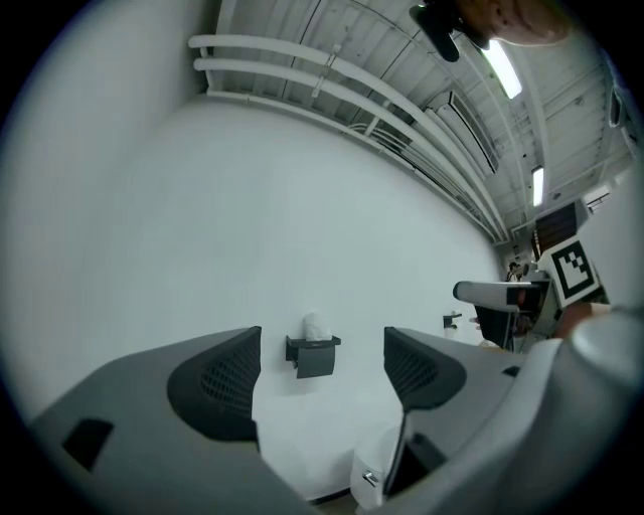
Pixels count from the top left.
* **depth reading for point x=386, y=346 (millimetres):** 81
* **depth margin point x=376, y=309 over point x=190, y=293 (millimetres):** 273
* **camera range gap point x=349, y=377 over point x=328, y=345 (millimetres):** 81
* **point x=312, y=240 distance from viewpoint (millimetres):** 639
* **distance between point x=359, y=182 and point x=190, y=293 (millimetres):** 1010
* **point x=359, y=182 depth from viewpoint (millimetres):** 885
* **point x=376, y=309 ↔ point x=386, y=346 distance (millimetres):** 659
